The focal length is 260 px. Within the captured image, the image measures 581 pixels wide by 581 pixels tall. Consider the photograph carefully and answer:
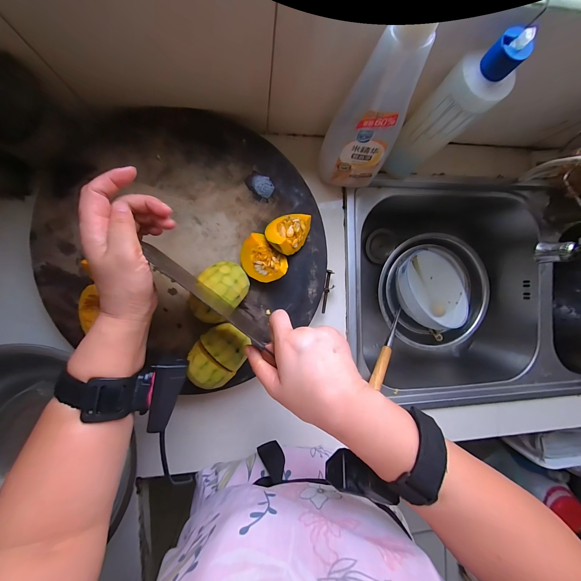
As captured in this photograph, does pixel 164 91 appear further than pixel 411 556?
Yes

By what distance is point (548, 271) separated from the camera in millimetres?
517

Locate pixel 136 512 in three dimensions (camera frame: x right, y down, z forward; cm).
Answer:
(-24.2, 34.9, 41.1)

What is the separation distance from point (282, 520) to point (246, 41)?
608mm

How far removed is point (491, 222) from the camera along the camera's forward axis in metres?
0.57

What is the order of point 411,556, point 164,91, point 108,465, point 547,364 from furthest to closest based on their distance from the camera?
1. point 547,364
2. point 164,91
3. point 108,465
4. point 411,556

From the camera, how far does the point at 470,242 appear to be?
0.62 metres

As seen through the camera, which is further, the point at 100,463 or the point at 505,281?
the point at 505,281

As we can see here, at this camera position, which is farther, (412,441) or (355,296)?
(355,296)

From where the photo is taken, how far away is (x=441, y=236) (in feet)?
1.95

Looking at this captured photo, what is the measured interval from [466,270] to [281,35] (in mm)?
592

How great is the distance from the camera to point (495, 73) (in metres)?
0.27

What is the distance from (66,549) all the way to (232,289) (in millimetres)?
256

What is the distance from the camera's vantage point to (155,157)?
14.46 inches

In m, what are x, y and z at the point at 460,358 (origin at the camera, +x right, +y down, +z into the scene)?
(0.417, 0.167, 0.641)

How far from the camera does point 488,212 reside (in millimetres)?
574

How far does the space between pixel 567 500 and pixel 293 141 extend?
1846 mm

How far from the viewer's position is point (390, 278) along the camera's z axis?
0.60 meters

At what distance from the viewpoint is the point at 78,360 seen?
0.728 feet

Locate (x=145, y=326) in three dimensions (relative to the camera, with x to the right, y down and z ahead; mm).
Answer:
(-141, 35, 254)

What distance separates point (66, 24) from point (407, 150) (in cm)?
43.4

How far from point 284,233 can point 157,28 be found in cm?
31.4

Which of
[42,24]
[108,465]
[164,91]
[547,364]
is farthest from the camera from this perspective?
[547,364]
